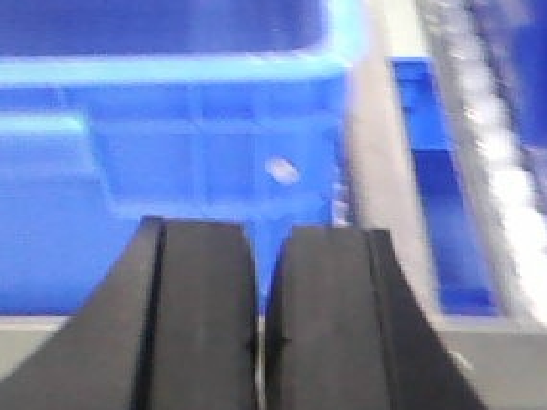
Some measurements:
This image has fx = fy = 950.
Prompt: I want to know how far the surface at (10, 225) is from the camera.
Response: Around 41.8 centimetres.

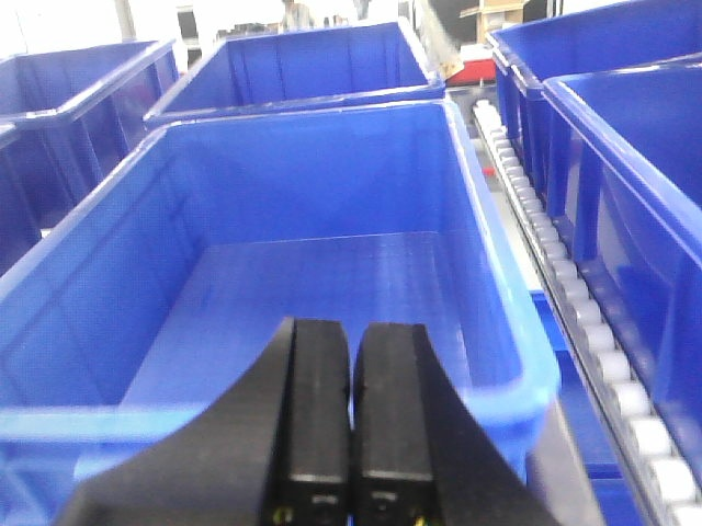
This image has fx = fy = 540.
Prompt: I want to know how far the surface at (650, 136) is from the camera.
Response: Around 62.3 centimetres.

